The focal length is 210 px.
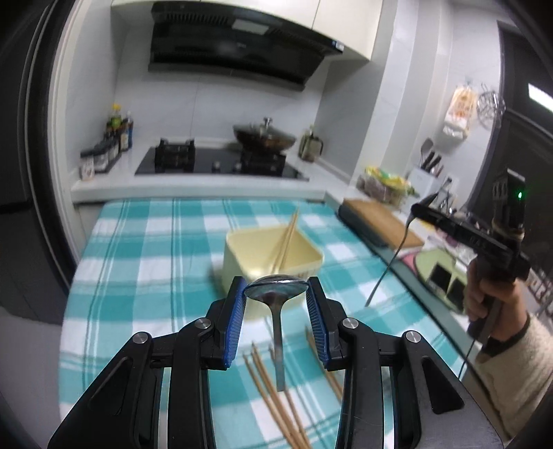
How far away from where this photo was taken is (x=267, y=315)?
0.395 m

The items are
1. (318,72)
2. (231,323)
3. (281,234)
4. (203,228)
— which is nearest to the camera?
(231,323)

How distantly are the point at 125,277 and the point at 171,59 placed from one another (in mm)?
1001

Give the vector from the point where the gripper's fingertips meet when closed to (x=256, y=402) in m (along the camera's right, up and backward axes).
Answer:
(-0.028, -0.232, -0.116)

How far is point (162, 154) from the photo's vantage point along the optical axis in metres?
0.770

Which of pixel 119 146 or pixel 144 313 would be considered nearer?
pixel 144 313

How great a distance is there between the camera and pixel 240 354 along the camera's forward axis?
31.4 centimetres

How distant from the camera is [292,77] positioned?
3.251 feet

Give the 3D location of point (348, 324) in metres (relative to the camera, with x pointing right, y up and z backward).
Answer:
(0.029, -0.037, -0.073)

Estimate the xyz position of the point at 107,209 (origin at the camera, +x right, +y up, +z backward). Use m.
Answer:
(-0.543, 0.064, -0.535)

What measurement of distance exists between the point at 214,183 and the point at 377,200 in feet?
2.523

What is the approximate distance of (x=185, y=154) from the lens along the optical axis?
831 mm

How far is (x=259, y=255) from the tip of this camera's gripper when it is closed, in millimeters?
318

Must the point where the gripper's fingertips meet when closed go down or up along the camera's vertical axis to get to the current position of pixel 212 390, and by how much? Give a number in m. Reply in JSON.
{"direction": "down", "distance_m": 0.214}

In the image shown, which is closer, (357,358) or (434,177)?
(357,358)

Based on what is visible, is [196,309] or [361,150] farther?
[361,150]

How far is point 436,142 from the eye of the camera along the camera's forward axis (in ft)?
2.797

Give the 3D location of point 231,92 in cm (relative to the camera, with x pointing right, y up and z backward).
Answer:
(-24.7, 77.7, -101.9)

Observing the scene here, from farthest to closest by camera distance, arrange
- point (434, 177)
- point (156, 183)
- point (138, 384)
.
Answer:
point (434, 177) > point (156, 183) > point (138, 384)

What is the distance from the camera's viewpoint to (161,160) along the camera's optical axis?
2.527ft

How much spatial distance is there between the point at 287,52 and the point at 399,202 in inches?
38.31

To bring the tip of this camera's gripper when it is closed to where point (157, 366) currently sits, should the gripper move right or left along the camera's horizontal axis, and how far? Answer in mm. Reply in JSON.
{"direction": "left", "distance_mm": 42}

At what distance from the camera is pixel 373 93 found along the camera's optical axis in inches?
32.82

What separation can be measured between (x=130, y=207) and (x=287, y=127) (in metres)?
1.071

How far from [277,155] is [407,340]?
103.4cm

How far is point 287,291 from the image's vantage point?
4.42 inches

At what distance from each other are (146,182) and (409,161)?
1.189 m
